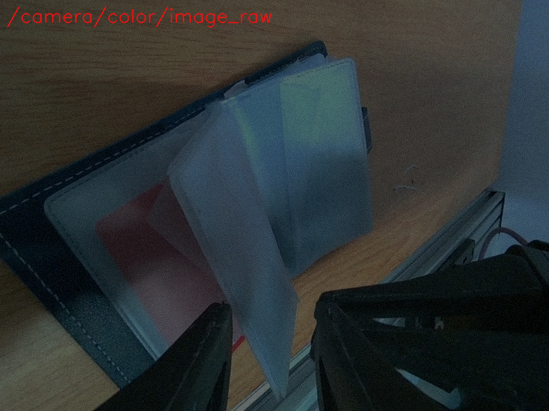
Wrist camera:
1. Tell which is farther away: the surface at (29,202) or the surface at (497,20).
The surface at (497,20)
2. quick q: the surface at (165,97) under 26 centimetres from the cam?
Yep
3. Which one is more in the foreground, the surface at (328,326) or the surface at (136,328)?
The surface at (328,326)
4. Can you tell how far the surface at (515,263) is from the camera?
~13 centimetres
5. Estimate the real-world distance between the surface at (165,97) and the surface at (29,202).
~5 centimetres
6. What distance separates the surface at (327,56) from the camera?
~17 centimetres
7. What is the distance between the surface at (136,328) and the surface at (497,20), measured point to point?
~50 centimetres
